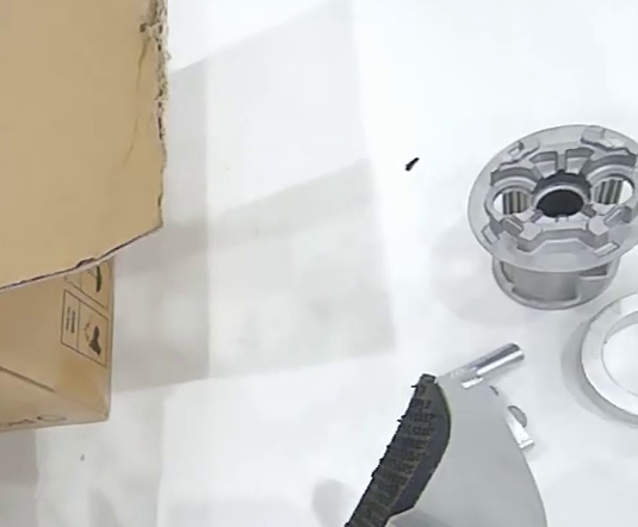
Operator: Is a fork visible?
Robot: No
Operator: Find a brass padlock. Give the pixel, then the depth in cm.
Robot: Can't see any brass padlock
